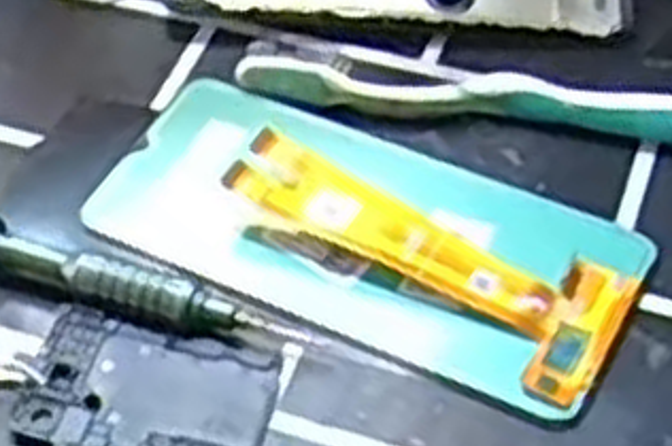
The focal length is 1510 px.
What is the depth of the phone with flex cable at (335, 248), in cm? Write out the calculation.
Edge pixels: (140, 142), (617, 340)
True span ~ 14.9 cm
Apparent span = sqrt((617 - 140)**2 + (340 - 142)**2) = 516 px
Depth = focal length * true span / apparent span = 1510 * 14.9 / 516 = 43.6 cm
